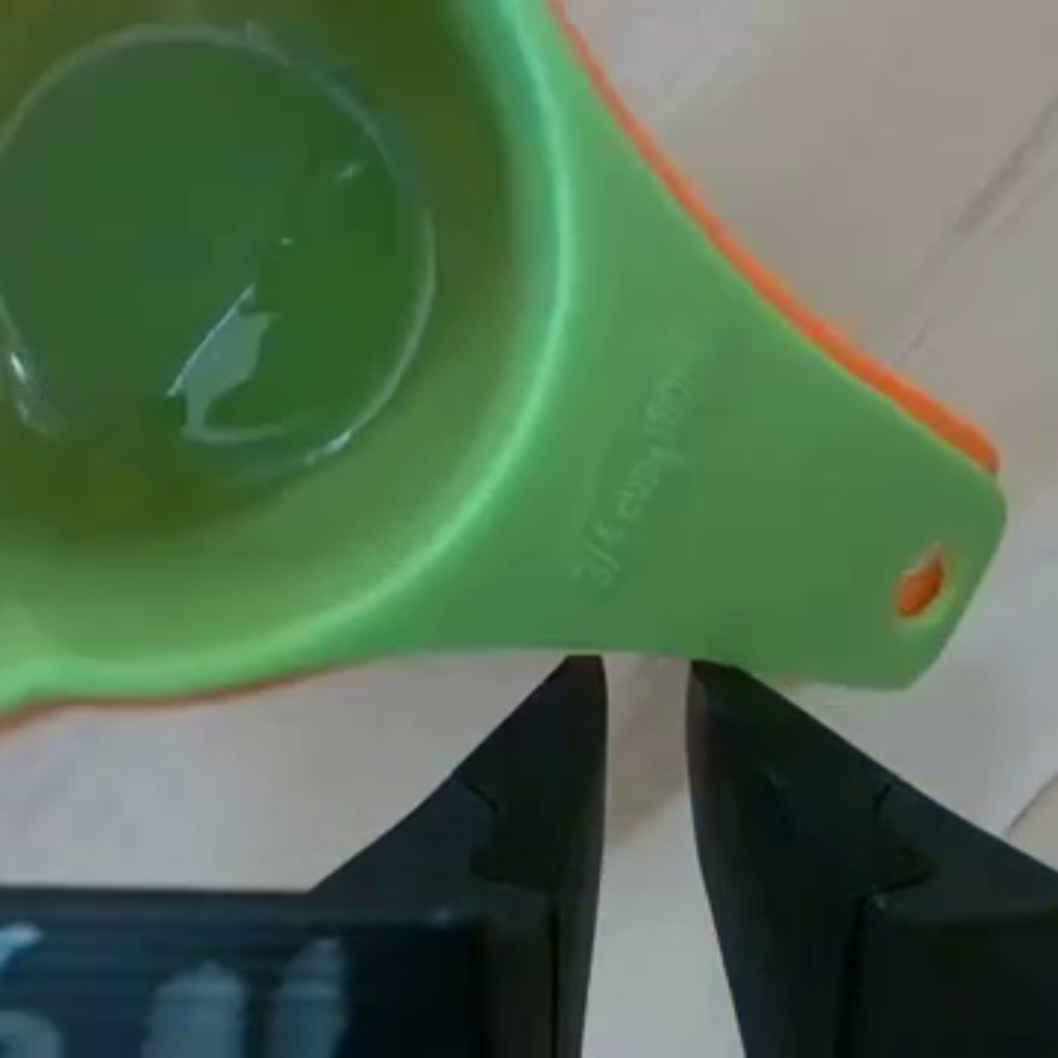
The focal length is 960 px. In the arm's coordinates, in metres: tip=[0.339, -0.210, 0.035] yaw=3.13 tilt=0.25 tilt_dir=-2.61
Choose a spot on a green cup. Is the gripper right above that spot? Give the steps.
Green cup: pixel (213, 265)
Going straight down, the gripper lands at: (574, 597)
Gap right in the picture: about -0.050 m
Gap up in the picture: about 0.050 m
Picture right, in the arm's axes = (cos(yaw), sin(yaw)) = (cos(3.13), sin(3.13)) = (-1.000, 0.012)
Picture up, in the arm's axes = (-sin(yaw), cos(yaw)) = (-0.012, -1.000)
Move = gap right * picture right + gap up * picture up = -0.050 * (-1.000, 0.012) + 0.050 * (-0.012, -1.000) = (0.049, -0.051) m
New position = tip + move = (0.339, -0.210) + (0.049, -0.051) = (0.388, -0.261) m
Distance to move = sqrt(0.049^2 + (-0.051)^2) = 0.071 m
Lined up (within 0.02 m)? 0.071 >= 0.02, so no
